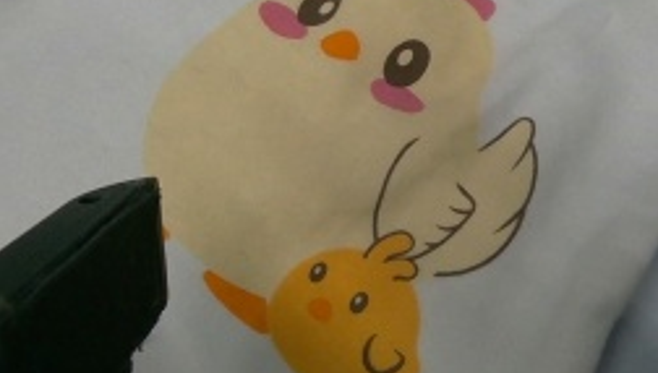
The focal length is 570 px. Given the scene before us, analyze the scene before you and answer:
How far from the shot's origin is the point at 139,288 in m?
0.078

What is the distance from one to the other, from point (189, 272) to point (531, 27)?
9.9cm

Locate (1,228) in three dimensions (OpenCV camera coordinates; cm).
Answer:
(-7.2, 0.9, 13.2)

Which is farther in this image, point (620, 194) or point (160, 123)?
point (160, 123)

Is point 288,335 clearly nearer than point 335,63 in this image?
Yes

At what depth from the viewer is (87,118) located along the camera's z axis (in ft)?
0.467

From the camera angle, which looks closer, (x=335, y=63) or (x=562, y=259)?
(x=562, y=259)

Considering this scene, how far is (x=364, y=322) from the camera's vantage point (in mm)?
112

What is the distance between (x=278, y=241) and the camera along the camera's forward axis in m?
0.121

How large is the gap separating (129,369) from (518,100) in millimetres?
96

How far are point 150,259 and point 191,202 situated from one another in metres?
0.049

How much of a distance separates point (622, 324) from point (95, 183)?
116 mm

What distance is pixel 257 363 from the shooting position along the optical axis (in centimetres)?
11.1

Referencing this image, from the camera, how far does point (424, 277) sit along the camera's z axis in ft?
0.372

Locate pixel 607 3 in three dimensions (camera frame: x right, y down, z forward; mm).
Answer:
(71, -46, 136)

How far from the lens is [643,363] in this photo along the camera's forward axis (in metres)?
0.101

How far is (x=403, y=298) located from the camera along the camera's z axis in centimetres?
11.2

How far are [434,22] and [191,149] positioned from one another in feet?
0.221

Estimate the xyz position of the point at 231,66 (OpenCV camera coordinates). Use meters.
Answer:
(-0.024, -0.030, 0.143)

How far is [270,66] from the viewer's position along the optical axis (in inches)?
5.56

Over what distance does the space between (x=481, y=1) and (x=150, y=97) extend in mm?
87
